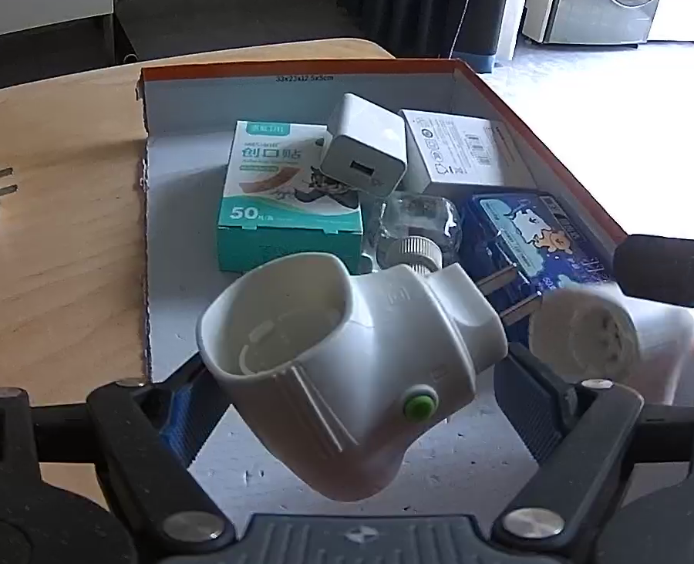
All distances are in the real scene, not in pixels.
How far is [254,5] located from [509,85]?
77.8 centimetres

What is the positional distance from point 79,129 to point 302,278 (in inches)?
12.15

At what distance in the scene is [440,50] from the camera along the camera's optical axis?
47.80 inches

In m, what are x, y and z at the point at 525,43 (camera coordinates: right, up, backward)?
(0.542, 0.715, -1.579)

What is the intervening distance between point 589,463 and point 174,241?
0.808 feet

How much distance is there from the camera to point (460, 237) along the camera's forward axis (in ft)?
0.945

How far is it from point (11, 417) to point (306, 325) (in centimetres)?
6.3

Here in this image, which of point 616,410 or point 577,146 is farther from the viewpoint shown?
point 577,146

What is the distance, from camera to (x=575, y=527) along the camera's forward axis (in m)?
0.062

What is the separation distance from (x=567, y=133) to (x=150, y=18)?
1.149 meters

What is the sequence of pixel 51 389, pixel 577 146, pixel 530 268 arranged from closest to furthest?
pixel 51 389, pixel 530 268, pixel 577 146

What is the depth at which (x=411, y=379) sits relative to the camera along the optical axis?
11.5 cm

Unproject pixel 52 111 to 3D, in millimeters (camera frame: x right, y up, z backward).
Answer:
(-218, 120, -370)

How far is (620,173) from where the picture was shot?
112.0cm

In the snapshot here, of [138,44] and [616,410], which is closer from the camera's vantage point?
[616,410]

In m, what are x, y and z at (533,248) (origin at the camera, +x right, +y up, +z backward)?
(0.089, 0.015, -0.266)

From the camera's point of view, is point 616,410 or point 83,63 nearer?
point 616,410

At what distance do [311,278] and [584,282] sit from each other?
0.574 feet

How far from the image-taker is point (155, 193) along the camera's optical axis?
309 millimetres

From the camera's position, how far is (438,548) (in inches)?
2.33

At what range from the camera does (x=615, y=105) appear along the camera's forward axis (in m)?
1.359

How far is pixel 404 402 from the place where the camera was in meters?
0.115

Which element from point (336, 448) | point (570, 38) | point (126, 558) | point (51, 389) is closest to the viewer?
point (126, 558)
